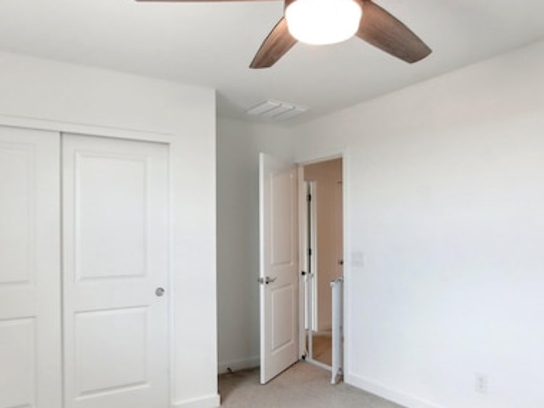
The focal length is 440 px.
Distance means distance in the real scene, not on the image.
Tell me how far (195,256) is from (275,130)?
1800mm

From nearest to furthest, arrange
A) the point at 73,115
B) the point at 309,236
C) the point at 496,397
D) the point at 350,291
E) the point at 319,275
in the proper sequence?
the point at 496,397
the point at 73,115
the point at 350,291
the point at 309,236
the point at 319,275

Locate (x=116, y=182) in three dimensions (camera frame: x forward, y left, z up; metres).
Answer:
(3.22, 1.06, 0.14)

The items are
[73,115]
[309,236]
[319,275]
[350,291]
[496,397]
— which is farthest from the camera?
[319,275]

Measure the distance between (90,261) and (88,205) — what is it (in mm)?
376

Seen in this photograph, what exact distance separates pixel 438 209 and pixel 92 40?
2394mm

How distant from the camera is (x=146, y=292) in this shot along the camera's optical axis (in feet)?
10.7

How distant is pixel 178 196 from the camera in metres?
3.35

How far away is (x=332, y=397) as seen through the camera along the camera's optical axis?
3415mm

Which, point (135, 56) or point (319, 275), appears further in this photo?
point (319, 275)

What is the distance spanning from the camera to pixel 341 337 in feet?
13.2

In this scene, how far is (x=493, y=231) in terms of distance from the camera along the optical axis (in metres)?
2.69

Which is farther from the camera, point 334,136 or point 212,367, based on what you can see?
point 334,136

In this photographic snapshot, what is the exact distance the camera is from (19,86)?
115 inches

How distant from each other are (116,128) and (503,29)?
2.46 m

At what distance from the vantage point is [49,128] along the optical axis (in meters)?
2.99

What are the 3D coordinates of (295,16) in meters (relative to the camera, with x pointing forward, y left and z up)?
(1.51, -0.08, 0.60)

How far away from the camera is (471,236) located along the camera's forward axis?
282cm

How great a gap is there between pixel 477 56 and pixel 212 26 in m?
1.60

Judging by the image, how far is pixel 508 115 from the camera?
8.70 feet

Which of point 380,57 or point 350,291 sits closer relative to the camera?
point 380,57

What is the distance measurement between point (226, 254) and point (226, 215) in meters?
0.38

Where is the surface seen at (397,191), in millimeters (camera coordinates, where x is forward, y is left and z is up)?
(3381, -972, 94)
